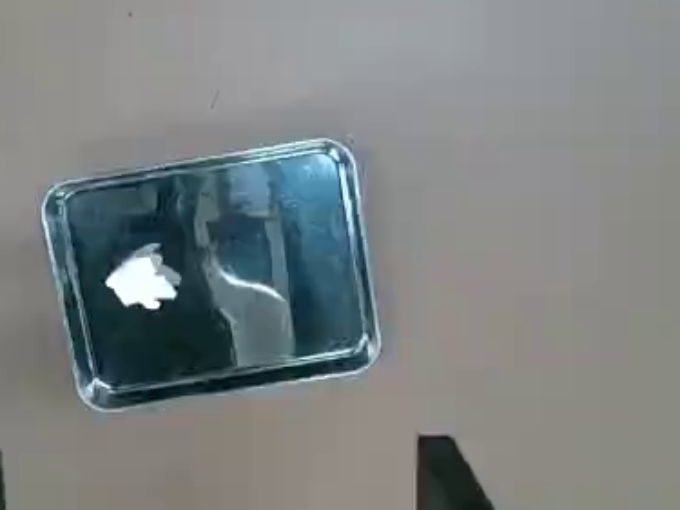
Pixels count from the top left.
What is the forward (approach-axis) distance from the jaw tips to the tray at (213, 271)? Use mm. 443 mm
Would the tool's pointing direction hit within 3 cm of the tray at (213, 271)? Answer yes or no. no
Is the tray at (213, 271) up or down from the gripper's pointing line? down
